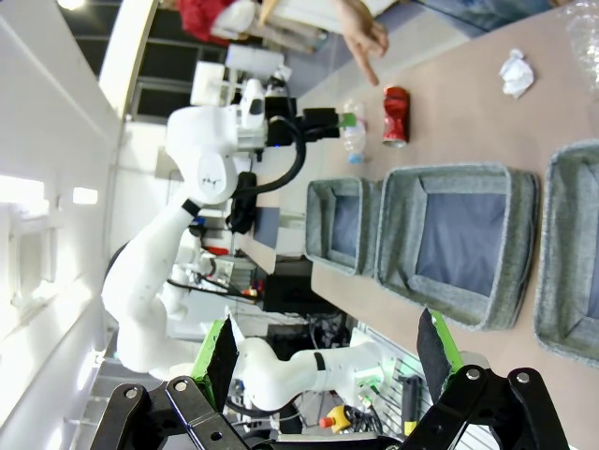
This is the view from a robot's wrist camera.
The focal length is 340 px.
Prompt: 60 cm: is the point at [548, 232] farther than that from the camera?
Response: Nope.

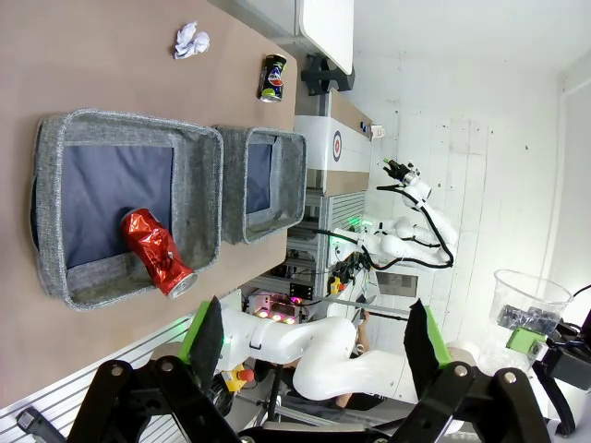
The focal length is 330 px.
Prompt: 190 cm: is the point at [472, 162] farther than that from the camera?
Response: Yep.

